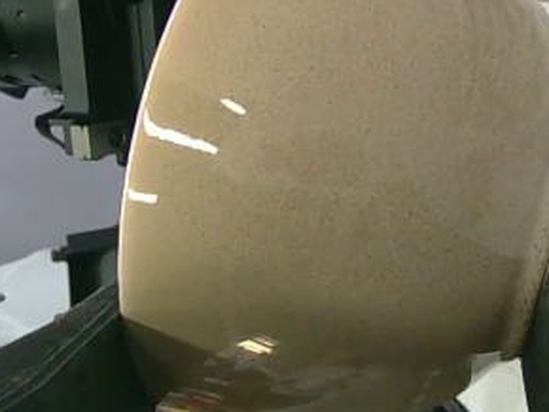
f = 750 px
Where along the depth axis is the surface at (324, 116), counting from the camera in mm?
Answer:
108mm
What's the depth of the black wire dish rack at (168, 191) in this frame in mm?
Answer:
Black wire dish rack not visible
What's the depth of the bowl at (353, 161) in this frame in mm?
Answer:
109mm
